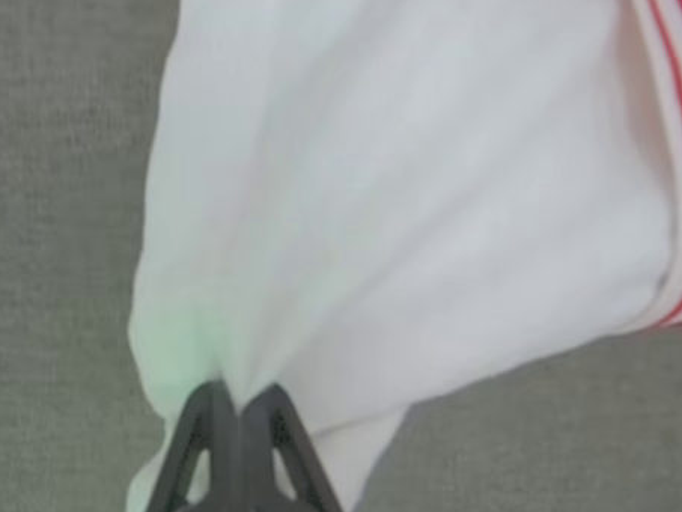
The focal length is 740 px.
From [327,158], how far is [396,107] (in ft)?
0.061

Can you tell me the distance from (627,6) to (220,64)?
9.1cm

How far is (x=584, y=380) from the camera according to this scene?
0.193 meters

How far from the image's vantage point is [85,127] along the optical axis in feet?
0.516

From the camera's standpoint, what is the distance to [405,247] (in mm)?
152

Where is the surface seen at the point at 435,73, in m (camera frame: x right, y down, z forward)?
(0.019, -0.037, 0.157)

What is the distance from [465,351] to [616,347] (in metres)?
0.058

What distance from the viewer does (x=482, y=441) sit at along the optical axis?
18.8 centimetres

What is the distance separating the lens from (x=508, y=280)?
160mm

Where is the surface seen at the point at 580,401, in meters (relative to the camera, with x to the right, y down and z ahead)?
(0.060, 0.037, 0.194)

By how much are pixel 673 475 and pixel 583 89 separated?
4.17 inches

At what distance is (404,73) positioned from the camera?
155 mm

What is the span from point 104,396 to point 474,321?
0.084 meters

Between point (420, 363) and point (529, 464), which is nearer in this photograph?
point (420, 363)

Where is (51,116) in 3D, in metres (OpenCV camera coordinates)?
(-0.063, -0.030, 0.155)

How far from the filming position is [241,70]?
0.147m

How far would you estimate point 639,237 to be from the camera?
17.3cm

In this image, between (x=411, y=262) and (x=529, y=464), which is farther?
(x=529, y=464)

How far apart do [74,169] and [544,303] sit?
0.105 m

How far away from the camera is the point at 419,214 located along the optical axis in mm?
154
